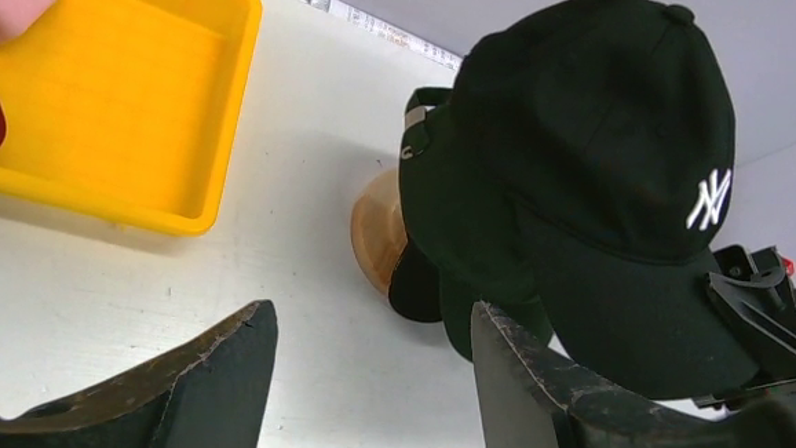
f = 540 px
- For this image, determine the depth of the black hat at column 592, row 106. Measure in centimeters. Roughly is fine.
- About 29 cm
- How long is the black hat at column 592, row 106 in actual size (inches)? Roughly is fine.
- About 10 in
